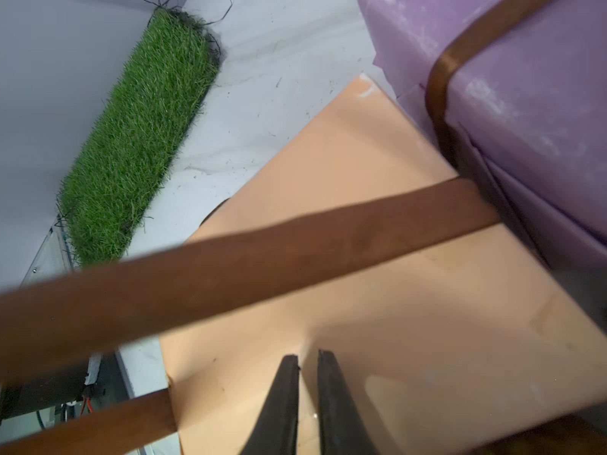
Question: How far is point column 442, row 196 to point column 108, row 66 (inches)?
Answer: 20.5 in

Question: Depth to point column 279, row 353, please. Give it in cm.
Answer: 10.7 cm

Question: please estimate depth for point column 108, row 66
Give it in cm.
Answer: 39.8 cm

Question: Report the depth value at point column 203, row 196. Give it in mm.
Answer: 262 mm

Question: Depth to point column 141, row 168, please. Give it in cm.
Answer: 30.9 cm

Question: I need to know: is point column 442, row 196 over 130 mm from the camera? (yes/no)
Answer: No

